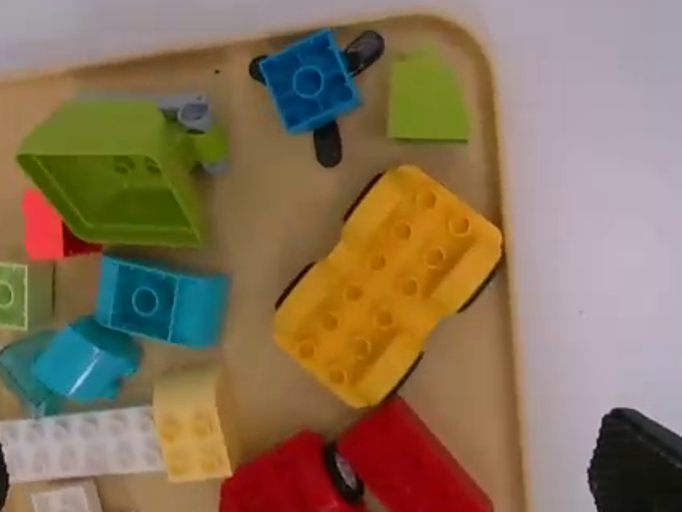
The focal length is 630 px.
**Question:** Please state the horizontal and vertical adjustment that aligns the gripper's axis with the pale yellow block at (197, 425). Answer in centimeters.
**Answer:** Left by 4.6 cm; down by 13.5 cm.

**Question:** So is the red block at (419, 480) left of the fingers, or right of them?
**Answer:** Right.

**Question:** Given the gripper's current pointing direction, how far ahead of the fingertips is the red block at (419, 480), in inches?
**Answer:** 4.6 in.

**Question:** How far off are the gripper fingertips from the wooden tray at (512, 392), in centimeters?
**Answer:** 20.0 cm.

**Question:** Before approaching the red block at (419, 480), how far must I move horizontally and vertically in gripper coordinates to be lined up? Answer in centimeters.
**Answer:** Right by 5.0 cm; down by 13.9 cm.

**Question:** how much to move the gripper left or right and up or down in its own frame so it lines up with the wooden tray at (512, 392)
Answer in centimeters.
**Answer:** Right by 9.2 cm; down by 11.1 cm.

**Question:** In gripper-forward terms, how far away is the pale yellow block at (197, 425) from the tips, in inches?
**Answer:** 5.6 in.

